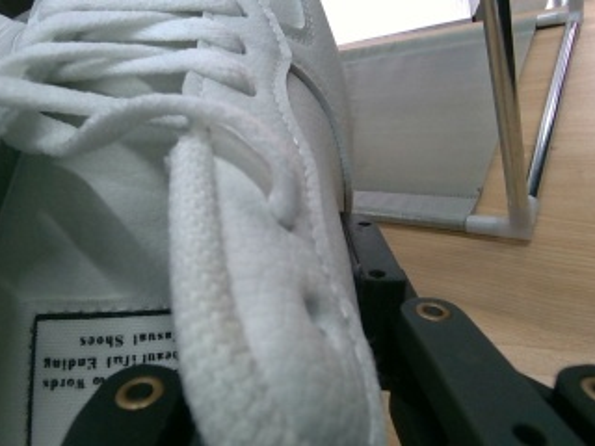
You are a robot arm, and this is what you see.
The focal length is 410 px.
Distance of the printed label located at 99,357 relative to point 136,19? It comes to 78 mm.
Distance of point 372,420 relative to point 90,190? It comes to 76 mm.
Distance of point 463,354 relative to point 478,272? It comes to 185 mm.
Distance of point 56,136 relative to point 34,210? It comes to 21 mm.
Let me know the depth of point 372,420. The camera is 60 mm from point 372,420.
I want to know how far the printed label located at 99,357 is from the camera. About 86 mm.
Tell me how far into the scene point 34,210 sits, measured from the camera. Close to 93 mm.
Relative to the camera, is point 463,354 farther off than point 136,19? Nope.
